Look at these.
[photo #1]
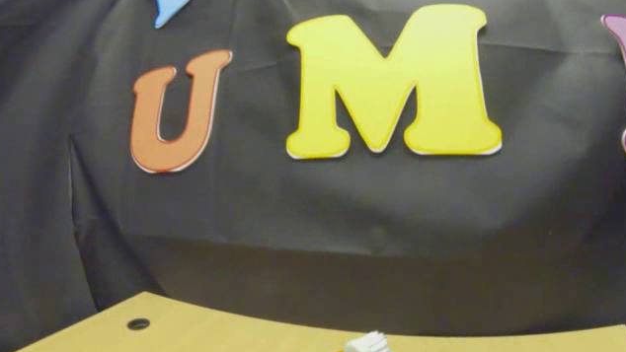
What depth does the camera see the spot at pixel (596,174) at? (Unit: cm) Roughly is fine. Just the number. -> 36
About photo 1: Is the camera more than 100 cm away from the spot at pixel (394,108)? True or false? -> false
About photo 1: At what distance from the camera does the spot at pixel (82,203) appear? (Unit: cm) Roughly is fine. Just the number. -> 67
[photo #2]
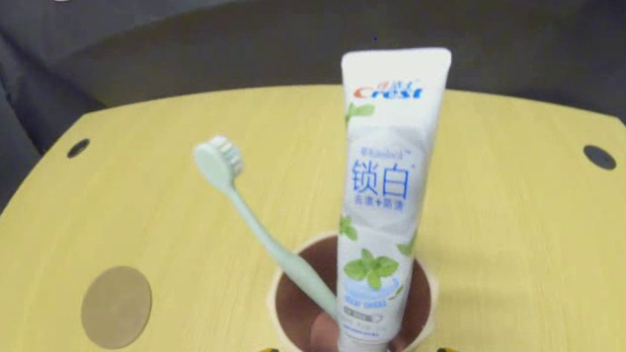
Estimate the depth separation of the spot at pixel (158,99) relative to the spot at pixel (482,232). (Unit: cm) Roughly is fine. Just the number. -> 30
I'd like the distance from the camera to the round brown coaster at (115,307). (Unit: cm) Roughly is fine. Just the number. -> 23
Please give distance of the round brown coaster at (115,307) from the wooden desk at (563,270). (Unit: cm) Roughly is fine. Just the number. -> 40
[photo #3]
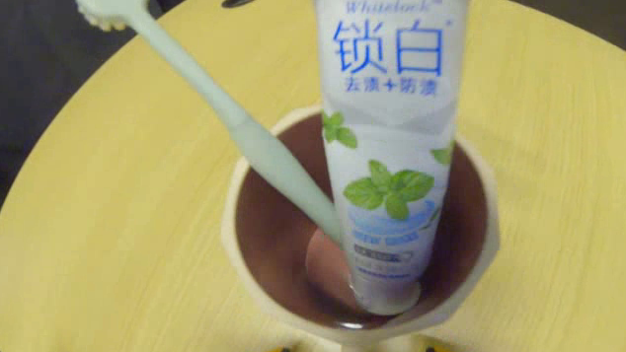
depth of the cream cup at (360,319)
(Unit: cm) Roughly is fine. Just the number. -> 14
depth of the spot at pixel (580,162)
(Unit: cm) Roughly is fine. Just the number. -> 16
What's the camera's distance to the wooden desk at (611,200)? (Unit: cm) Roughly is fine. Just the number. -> 14
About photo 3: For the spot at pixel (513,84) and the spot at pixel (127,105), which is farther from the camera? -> spot at pixel (127,105)
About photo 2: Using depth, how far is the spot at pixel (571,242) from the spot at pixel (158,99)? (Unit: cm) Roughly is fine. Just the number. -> 66
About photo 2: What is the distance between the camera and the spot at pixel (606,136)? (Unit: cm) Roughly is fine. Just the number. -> 34
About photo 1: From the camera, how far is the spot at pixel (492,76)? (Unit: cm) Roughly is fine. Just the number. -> 44
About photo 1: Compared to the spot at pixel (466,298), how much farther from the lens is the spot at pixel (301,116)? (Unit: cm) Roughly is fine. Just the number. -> 14
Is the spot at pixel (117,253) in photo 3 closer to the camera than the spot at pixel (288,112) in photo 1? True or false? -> true
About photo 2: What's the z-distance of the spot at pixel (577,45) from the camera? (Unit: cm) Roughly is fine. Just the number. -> 33
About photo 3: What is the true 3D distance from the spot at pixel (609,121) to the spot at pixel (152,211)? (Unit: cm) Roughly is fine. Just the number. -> 33
